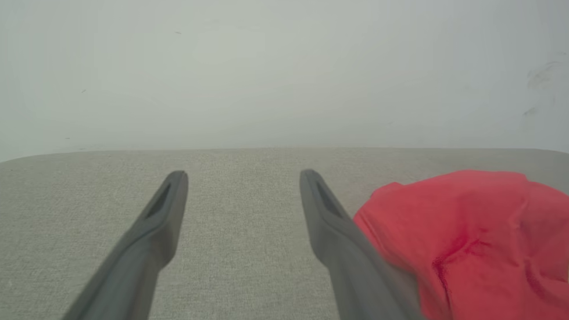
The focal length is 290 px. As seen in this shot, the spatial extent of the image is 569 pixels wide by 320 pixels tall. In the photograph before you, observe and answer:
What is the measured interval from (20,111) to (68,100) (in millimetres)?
117

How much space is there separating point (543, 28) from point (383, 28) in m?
0.376

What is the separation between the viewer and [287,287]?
0.784 ft

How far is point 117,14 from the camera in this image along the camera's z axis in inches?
19.46

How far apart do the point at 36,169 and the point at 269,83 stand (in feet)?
1.450

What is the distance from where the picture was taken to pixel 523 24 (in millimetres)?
641

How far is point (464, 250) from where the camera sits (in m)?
0.227

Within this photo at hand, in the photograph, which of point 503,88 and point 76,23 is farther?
point 503,88

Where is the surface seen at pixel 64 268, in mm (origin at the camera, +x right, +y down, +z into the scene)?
(-196, 97, 228)

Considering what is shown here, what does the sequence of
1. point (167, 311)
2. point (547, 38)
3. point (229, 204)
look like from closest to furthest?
point (167, 311), point (229, 204), point (547, 38)

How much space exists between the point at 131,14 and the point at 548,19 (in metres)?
0.879

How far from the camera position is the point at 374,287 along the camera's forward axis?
6.4 cm

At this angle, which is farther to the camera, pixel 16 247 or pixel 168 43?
pixel 168 43

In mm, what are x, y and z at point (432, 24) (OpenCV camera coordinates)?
(302, -279, 608)

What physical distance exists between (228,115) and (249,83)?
0.087 meters

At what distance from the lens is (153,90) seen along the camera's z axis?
1.883ft

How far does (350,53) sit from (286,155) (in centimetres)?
29.6

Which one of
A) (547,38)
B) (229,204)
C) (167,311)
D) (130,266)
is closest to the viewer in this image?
(130,266)

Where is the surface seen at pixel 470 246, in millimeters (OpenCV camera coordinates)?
(141, 66, 227)

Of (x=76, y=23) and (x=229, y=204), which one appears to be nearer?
(x=229, y=204)

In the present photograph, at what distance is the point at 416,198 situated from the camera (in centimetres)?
26.7

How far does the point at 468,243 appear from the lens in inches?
9.02

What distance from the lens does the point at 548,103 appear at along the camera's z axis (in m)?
0.748
